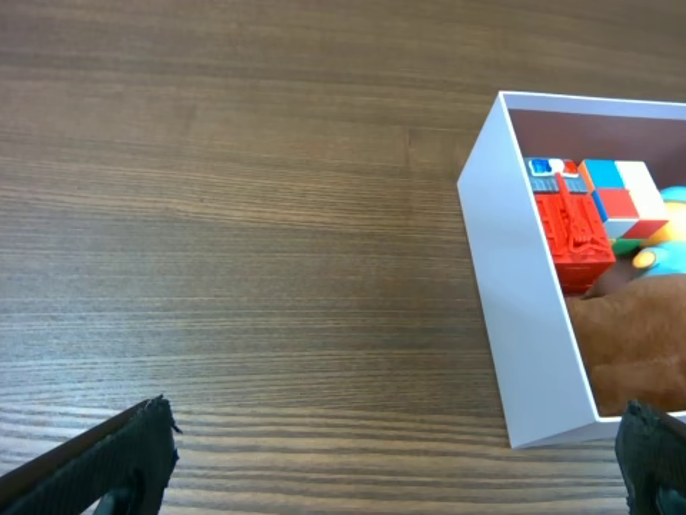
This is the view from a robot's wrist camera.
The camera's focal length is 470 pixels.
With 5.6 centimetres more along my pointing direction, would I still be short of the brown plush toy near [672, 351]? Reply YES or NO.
YES
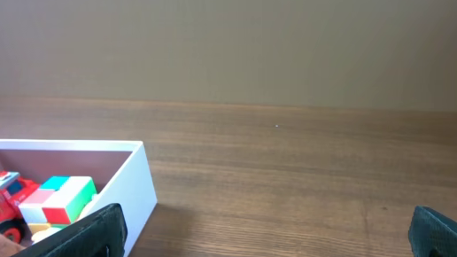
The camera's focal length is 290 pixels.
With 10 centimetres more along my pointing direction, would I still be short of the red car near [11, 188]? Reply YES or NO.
YES
